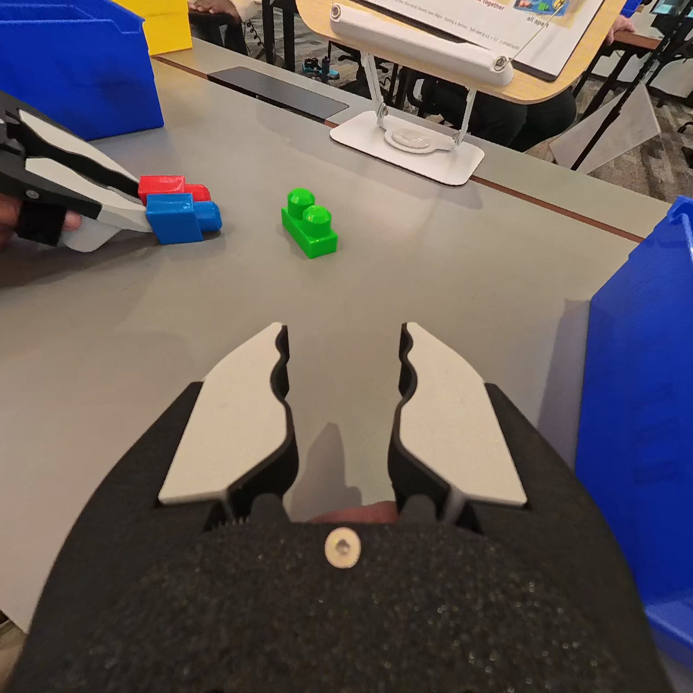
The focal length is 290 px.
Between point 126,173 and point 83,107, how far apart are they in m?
0.174

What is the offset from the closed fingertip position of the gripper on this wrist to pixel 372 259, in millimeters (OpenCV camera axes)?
(28, -81, 158)

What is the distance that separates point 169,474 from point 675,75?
7.118m

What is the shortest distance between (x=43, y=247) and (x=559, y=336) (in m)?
0.470

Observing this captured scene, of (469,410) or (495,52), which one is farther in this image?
(495,52)

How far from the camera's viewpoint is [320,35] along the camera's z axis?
0.354 m

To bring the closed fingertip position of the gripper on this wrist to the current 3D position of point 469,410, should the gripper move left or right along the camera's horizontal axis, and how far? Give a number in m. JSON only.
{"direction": "right", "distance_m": 0.035}

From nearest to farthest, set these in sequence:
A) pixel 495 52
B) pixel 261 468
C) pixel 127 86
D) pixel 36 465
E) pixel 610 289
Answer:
pixel 261 468
pixel 36 465
pixel 610 289
pixel 495 52
pixel 127 86

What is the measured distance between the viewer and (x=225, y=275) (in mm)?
262

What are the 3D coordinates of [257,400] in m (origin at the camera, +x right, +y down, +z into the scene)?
(-0.026, 0.016, 0.084)

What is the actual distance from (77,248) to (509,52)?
45.1cm

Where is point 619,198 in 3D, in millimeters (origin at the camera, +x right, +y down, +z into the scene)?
(430, -234, 459)

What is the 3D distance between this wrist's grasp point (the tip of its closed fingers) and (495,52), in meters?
0.368

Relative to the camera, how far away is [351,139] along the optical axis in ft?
1.478

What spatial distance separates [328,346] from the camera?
23.3cm

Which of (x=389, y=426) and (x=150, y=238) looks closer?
(x=389, y=426)

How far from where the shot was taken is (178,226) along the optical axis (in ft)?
0.867

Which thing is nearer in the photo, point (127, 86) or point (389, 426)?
point (389, 426)

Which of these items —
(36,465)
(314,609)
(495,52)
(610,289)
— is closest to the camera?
(314,609)

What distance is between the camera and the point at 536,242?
1.173 ft

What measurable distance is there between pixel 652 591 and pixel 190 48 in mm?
981

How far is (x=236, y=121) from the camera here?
445 millimetres

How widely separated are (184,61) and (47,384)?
697mm

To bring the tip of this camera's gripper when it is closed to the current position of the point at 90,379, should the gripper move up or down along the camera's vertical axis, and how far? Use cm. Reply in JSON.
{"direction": "down", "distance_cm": 3.1}

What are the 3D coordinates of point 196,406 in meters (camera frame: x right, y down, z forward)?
(-0.042, 0.017, 0.082)

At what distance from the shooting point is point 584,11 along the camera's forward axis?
272 millimetres

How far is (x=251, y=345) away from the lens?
107 mm
